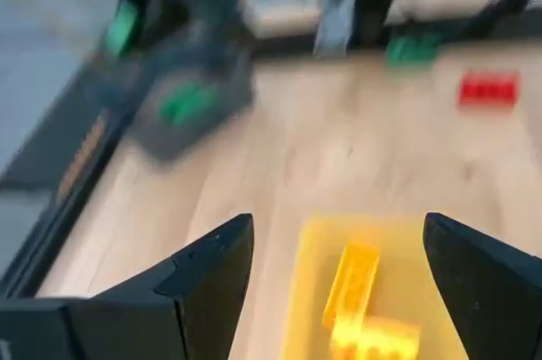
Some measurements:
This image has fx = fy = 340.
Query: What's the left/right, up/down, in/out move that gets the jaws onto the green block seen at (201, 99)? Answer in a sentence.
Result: The move that takes the tool tip to the green block seen at (201, 99), in its own frame, is 14.2 centimeters left, 0.3 centimeters up and 32.8 centimeters forward.
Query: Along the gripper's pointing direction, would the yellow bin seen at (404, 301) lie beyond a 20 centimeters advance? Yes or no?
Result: no
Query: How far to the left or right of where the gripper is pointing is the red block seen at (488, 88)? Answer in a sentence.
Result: The left-right offset of the red block seen at (488, 88) with respect to the end effector is 20.0 centimeters right.
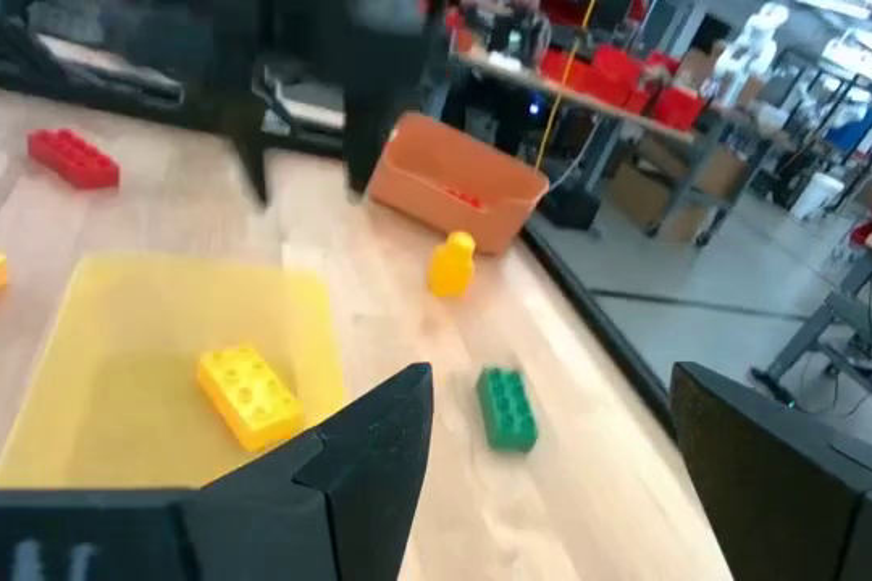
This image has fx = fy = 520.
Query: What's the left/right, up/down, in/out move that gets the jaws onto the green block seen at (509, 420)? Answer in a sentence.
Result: The move that takes the tool tip to the green block seen at (509, 420), in its own frame, is 0.4 centimeters left, 15.3 centimeters down and 21.0 centimeters forward.
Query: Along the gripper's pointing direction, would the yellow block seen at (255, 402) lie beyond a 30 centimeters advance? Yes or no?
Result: no
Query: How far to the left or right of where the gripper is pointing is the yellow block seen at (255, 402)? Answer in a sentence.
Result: The left-right offset of the yellow block seen at (255, 402) with respect to the end effector is 14.6 centimeters left.
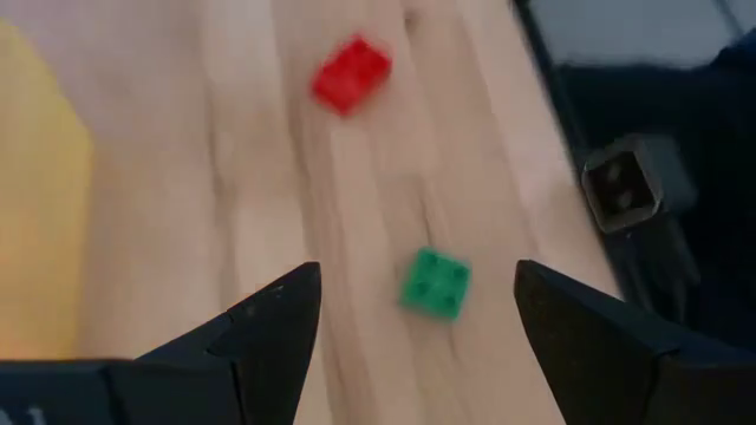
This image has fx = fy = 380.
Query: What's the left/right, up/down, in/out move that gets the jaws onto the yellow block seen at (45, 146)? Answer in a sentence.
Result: The move that takes the tool tip to the yellow block seen at (45, 146), in its own frame, is 15.9 centimeters left, 2.7 centimeters up and 7.1 centimeters forward.
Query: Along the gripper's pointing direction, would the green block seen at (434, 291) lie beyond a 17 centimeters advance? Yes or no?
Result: no
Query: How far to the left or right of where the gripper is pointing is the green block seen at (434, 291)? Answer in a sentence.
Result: The left-right offset of the green block seen at (434, 291) with respect to the end effector is 1.7 centimeters right.
